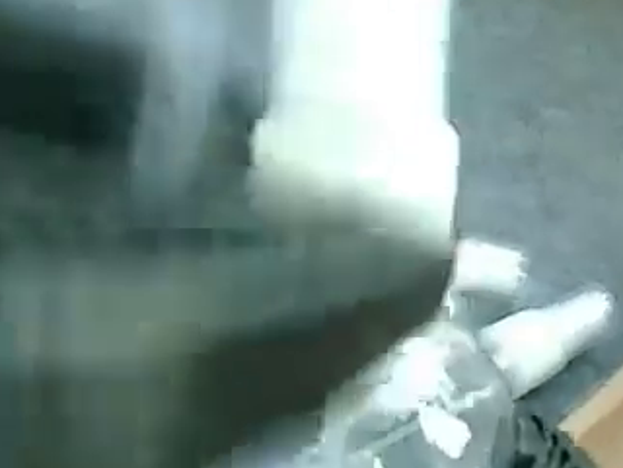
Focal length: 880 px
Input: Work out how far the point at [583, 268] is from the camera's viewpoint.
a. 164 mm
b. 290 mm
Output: b. 290 mm
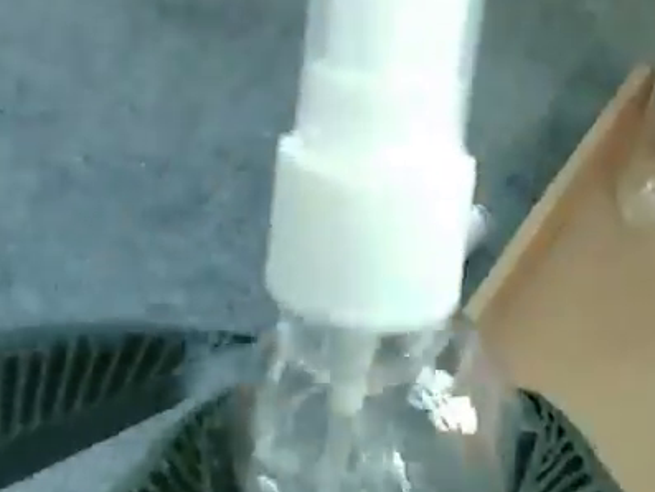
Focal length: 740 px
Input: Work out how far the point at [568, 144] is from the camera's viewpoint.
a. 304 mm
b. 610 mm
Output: a. 304 mm
